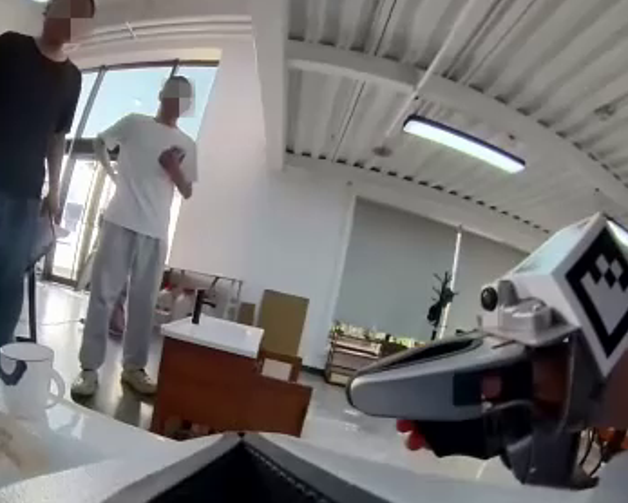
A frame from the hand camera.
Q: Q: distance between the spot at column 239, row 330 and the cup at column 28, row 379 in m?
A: 1.18
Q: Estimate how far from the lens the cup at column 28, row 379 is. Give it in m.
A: 0.20
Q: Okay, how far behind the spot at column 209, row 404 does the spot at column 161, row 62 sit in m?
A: 3.10
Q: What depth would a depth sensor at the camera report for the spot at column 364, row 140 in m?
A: 3.24
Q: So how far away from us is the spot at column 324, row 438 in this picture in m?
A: 1.82
